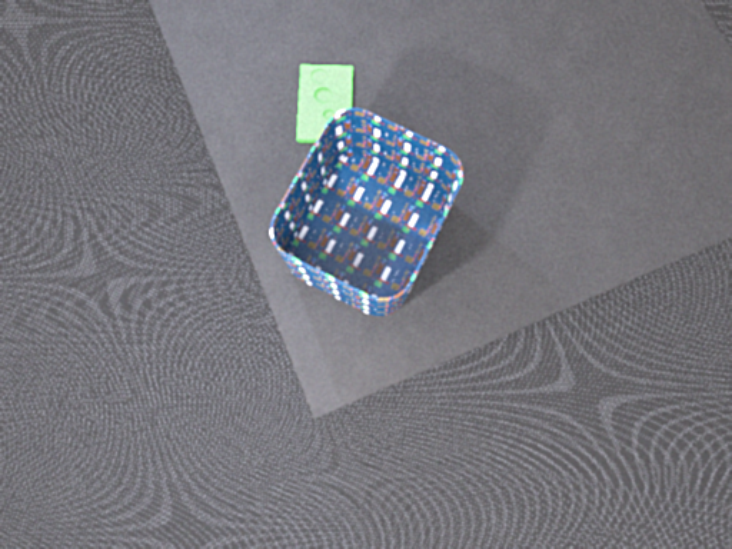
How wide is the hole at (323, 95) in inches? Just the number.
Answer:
1.5
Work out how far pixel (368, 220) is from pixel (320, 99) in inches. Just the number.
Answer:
11.6
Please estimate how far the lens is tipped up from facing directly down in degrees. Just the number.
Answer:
12
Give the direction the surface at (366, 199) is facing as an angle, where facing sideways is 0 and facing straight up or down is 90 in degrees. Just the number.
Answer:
90
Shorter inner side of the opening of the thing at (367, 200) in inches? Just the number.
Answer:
10.0
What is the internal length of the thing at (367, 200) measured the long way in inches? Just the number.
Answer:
11.5
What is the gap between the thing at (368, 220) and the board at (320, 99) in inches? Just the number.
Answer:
1.1
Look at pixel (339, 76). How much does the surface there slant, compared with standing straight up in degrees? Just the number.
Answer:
90
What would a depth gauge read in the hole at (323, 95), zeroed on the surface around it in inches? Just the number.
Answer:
0.3
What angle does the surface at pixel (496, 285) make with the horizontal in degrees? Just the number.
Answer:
0
